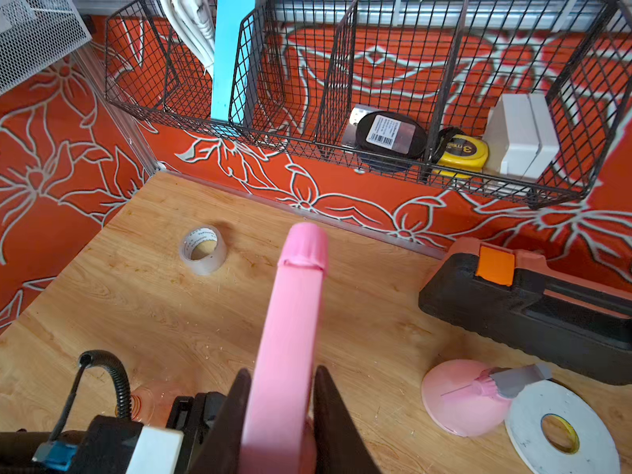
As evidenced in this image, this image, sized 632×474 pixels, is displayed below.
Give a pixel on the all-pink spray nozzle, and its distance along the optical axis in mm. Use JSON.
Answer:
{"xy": [294, 312], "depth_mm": 74}

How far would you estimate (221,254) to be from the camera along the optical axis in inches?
21.72

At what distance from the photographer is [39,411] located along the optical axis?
0.41 m

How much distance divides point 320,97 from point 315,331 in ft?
1.42

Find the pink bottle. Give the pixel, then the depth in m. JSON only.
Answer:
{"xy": [459, 403], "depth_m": 0.324}

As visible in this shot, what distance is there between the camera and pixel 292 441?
62 mm

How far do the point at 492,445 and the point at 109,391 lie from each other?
0.60 metres

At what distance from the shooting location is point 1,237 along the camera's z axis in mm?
478

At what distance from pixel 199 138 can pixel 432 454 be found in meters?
0.71

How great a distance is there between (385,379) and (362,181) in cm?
33.0

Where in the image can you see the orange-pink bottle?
[146,404]

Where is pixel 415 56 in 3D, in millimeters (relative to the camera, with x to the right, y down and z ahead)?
(123, -214, 350)

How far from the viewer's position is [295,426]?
0.207ft

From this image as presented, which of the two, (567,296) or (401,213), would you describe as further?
(401,213)

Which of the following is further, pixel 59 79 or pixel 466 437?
pixel 59 79

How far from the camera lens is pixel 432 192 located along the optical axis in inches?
19.75

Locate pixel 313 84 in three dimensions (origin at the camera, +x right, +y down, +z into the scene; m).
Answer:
(-0.006, -0.227, 0.422)

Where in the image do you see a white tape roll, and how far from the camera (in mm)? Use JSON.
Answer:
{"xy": [560, 431], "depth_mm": 417}

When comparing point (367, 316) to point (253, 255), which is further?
point (253, 255)

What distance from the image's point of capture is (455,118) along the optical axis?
38.9 cm

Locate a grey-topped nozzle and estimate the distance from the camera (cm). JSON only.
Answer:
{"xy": [520, 379], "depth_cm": 27.8}

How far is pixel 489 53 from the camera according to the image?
31.4 centimetres
